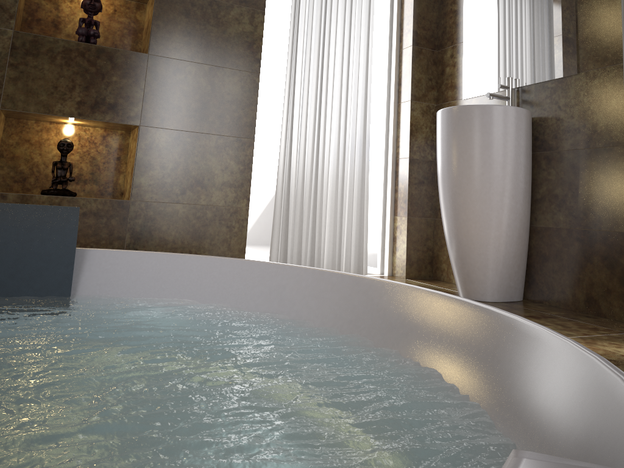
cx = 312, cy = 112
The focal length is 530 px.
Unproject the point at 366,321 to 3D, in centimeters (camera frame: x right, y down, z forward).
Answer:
(13, 49, 125)

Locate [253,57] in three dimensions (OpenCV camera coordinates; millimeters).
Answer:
(-315, -299, 2846)

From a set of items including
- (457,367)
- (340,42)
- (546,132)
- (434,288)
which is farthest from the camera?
(340,42)

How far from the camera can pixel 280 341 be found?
116 centimetres

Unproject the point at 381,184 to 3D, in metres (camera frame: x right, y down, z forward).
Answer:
(0.44, 0.45, 3.35)

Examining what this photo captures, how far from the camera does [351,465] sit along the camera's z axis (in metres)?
0.61

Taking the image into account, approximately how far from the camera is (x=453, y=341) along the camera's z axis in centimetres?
101

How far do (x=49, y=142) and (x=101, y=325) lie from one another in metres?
1.66

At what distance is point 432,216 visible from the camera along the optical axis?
3234 millimetres

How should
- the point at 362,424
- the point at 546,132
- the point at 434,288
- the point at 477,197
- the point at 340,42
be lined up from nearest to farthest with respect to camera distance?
the point at 362,424, the point at 477,197, the point at 546,132, the point at 434,288, the point at 340,42

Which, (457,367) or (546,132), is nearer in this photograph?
(457,367)

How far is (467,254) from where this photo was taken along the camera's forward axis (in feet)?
7.99

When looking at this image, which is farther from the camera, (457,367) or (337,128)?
(337,128)

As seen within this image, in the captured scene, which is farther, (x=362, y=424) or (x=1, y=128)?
(x=1, y=128)

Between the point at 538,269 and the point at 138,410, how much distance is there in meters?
2.24

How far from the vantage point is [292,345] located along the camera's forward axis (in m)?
1.10

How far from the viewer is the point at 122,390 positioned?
31.7 inches

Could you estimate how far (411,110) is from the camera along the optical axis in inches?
129

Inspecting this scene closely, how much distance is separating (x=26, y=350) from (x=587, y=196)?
2.22 metres

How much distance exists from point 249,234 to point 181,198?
2.79 m

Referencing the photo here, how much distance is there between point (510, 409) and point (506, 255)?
69.4 inches

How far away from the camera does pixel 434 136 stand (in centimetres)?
332

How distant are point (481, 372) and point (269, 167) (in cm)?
461
